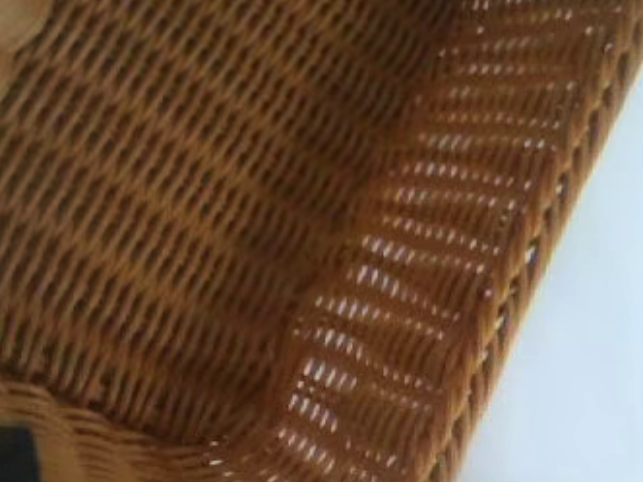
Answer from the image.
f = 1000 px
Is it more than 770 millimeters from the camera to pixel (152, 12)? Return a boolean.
False
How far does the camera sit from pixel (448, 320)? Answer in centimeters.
The camera is 30.3 centimeters from pixel (448, 320).
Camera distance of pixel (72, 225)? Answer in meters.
I'd say 0.306 meters.
